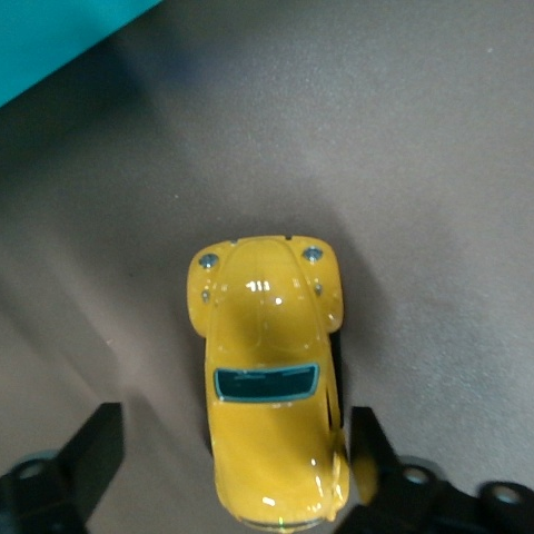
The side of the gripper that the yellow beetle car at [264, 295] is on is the right.
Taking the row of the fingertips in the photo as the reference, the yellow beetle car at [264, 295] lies above it.
